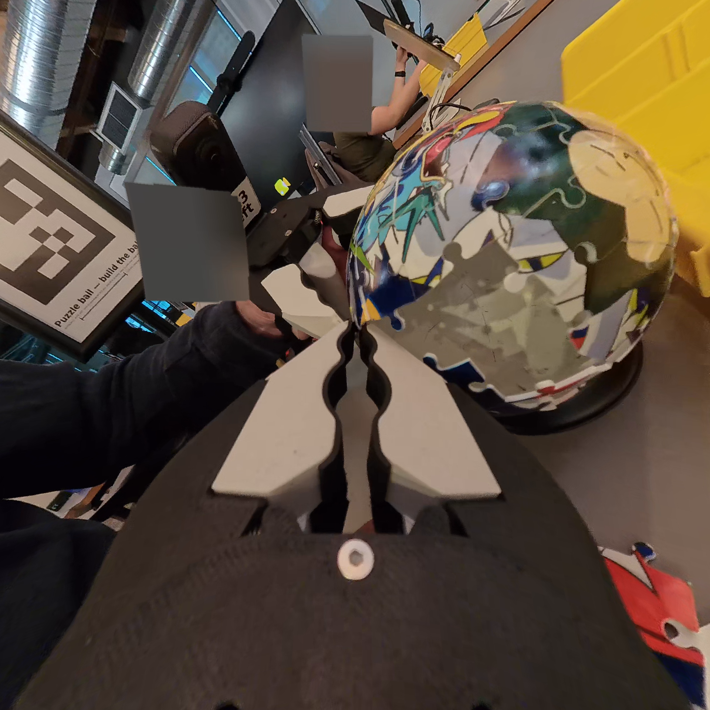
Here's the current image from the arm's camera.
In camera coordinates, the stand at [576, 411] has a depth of 0.140 meters.
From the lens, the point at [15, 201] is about 0.443 meters away.
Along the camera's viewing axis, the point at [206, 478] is 0.066 meters out.
